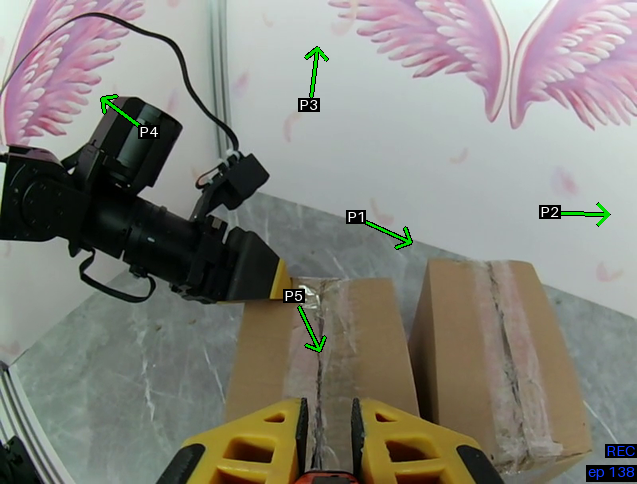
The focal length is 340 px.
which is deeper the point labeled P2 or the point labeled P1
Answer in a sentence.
The point labeled P1 is further away.
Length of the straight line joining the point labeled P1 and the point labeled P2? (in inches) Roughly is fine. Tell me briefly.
Somewhere around 16 inches.
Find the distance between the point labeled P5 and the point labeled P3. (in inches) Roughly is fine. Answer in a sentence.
I get 22 inches.
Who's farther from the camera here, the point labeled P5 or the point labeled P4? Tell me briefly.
Looks like the point labeled P4.
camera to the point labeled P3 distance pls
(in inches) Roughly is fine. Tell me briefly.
Depth: 22 inches.
